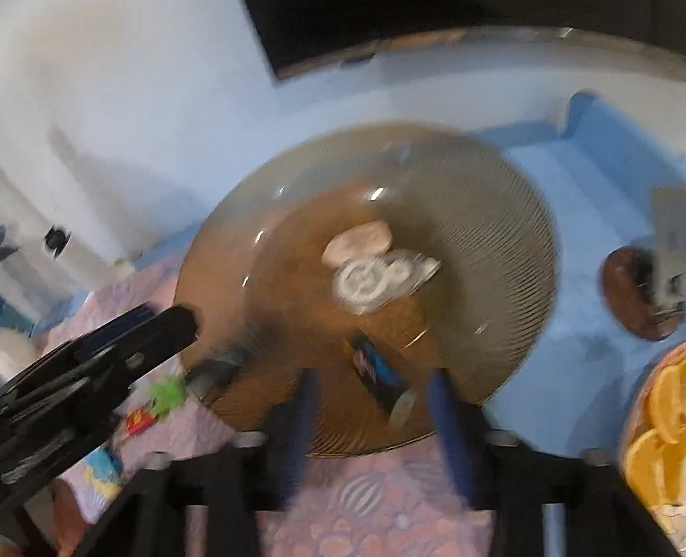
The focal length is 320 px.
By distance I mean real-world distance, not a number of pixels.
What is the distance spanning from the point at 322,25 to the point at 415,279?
0.205 metres

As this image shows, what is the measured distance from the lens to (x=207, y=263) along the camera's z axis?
252 mm

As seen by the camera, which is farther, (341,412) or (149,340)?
(341,412)

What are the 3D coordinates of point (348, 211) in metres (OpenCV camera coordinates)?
(0.005, -0.063, 0.298)

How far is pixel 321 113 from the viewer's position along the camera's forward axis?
1.081 feet

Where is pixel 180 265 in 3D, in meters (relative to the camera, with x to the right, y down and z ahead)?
(-0.191, -0.017, 0.343)

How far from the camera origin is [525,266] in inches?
7.10

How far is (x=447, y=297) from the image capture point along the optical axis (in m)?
0.233

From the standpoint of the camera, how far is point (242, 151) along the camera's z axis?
351 millimetres

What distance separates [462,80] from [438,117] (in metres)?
0.058

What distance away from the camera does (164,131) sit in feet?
1.000

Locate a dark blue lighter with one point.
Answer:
(376, 369)

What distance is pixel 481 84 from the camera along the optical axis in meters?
0.313

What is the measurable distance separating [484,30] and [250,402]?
0.316 meters

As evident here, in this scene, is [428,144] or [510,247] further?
[428,144]

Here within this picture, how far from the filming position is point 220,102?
0.974 ft

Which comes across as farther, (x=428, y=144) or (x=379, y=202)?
(x=379, y=202)

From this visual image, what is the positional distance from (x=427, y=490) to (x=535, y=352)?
12.5 cm
